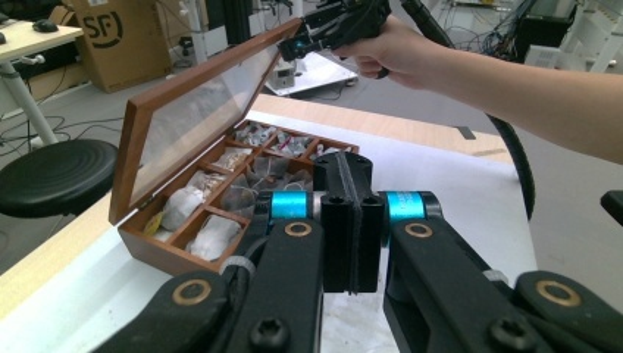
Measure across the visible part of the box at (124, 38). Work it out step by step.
True size ≈ 56.0 cm
Edge pixels: (78, 50), (160, 29)
Apparent size = sqrt((160 - 78)^2 + (50 - 29)^2) = 85 px
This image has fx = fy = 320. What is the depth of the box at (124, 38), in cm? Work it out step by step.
Depth = focal length * true size / apparent size = 320 * 56.0 / 85 = 210.8 cm
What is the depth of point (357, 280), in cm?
9.4
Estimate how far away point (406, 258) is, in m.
0.068
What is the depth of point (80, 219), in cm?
42.0
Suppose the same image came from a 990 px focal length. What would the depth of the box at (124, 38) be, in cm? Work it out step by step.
Depth = focal length * true size / apparent size = 990 * 56.0 / 85 = 652.2 cm
